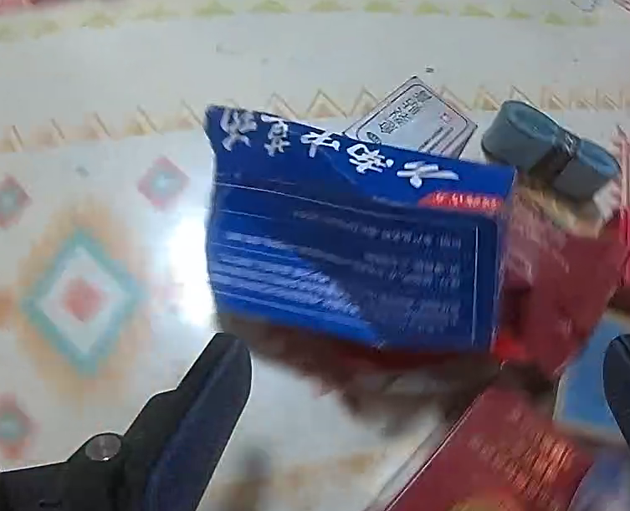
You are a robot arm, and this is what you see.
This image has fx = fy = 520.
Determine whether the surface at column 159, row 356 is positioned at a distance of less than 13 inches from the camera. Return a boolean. true
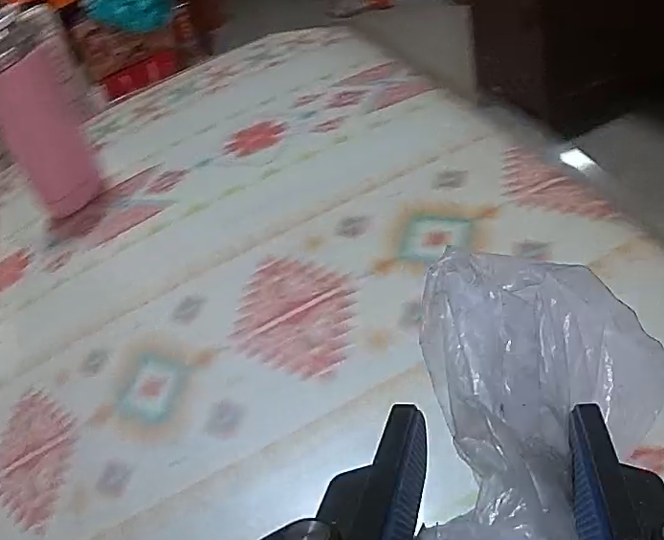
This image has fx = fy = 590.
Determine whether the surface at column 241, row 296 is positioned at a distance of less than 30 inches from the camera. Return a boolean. true
